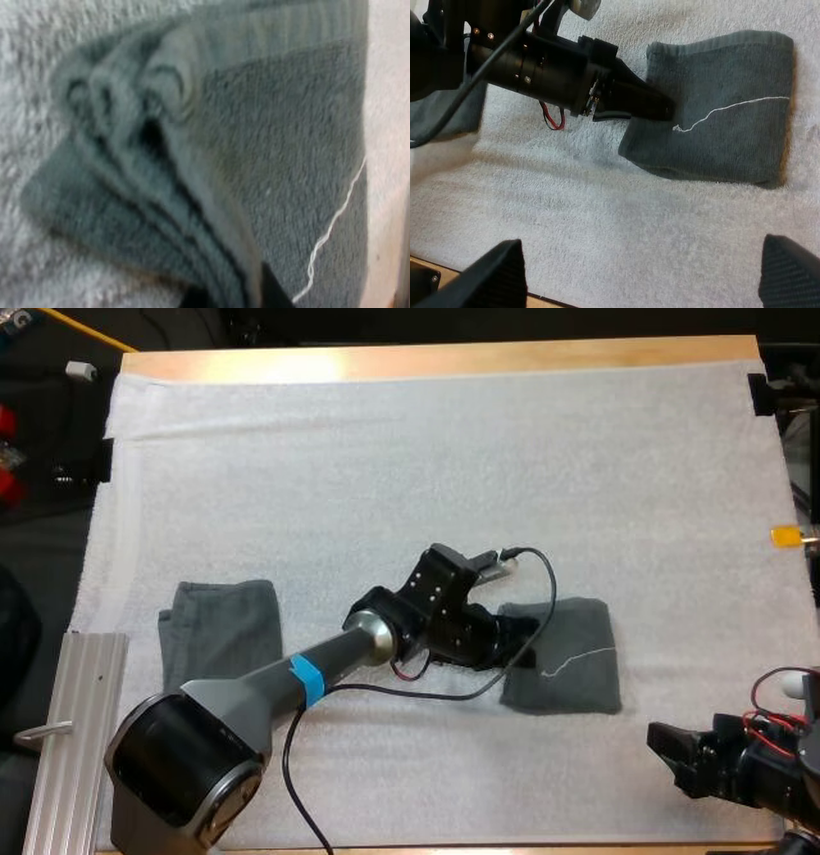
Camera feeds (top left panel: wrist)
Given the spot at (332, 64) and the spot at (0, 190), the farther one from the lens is the spot at (332, 64).
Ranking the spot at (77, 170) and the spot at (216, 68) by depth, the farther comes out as the spot at (216, 68).
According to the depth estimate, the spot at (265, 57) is 5.0 inches from the camera.
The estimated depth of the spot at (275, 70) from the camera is 5.2 inches.
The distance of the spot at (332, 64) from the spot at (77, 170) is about 4.1 inches.
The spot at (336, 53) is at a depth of 5.9 inches.
